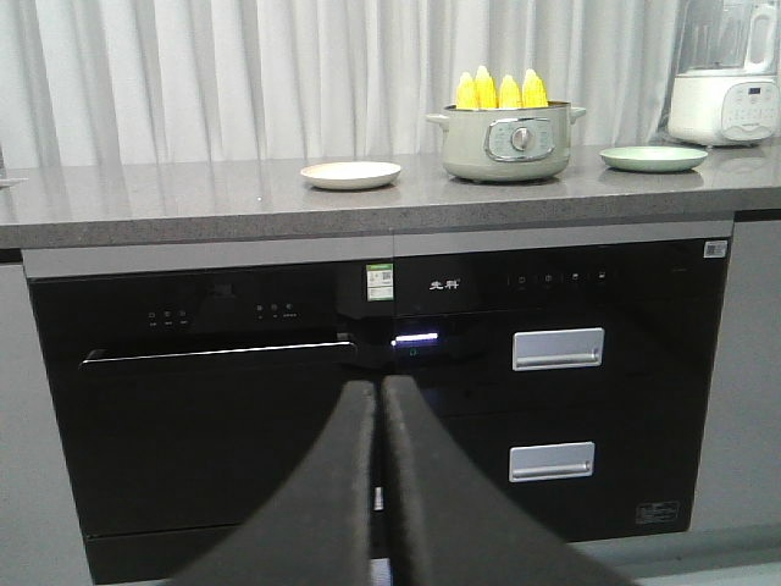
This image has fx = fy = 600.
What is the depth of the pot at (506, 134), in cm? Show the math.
Real size ≈ 13.0 cm
Endpoints: (505, 109), (508, 181)
Size in the image = sqrt((508 - 505)^2 + (181 - 109)^2) = 72 px
Depth = focal length * real size / size in the image = 600 * 13.0 / 72 = 108.3 cm
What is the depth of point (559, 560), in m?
0.065
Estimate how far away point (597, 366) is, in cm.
112.2
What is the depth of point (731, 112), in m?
1.406
